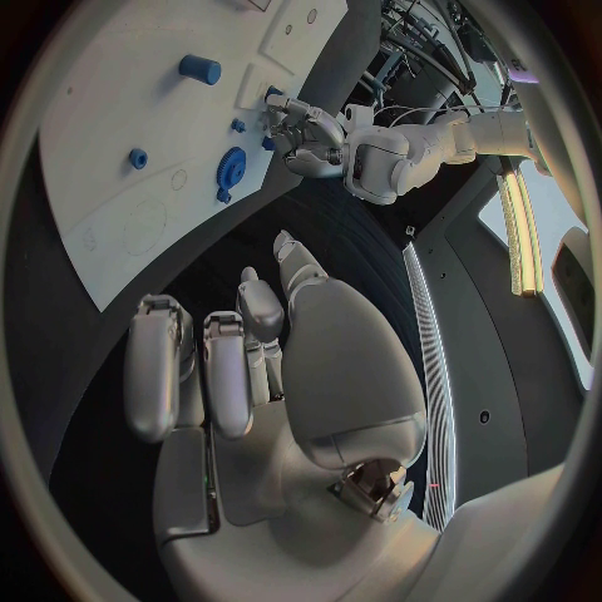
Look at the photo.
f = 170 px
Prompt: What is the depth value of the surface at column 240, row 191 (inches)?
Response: 12.5

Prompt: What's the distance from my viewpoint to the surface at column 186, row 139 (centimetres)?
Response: 12.7

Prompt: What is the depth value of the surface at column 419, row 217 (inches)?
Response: 95.6

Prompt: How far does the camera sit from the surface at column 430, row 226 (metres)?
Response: 2.348

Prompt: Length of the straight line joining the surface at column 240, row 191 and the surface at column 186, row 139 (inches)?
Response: 7.7

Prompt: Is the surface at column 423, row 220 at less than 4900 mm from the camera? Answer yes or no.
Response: yes

